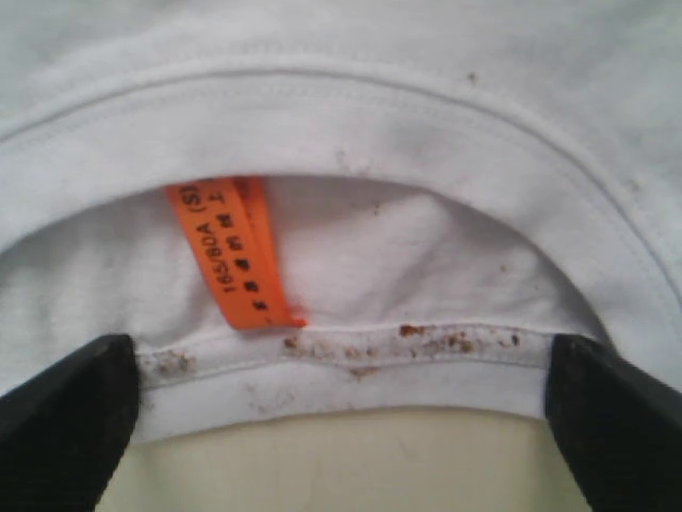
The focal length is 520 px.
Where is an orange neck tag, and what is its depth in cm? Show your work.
Position in the image: (240, 256)
Edge pixels: (199, 267), (273, 244)
Size in pixels = sqrt((273 - 199)^2 + (267 - 244)^2) = 77 px
Real size: about 1.6 cm
Distance = focal length * real size / size in pixels = 520 * 1.6 / 77 = 10.8 cm
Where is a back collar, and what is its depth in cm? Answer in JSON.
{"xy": [352, 368], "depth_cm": 11.6}
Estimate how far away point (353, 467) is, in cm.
13.2
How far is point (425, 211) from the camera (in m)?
0.10
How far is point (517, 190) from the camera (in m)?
0.10
